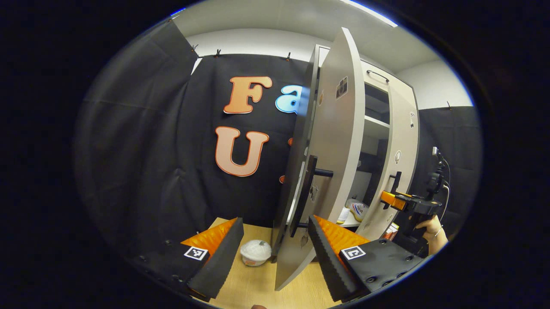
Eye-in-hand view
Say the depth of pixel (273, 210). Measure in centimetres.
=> 81.4 centimetres.
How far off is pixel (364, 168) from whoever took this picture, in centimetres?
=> 67.5 centimetres.
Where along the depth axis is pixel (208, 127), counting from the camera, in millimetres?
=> 744 millimetres.
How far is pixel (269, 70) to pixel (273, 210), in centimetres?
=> 105.7 centimetres.
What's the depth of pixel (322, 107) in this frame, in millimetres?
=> 305 millimetres.
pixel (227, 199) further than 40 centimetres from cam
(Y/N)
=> Y.
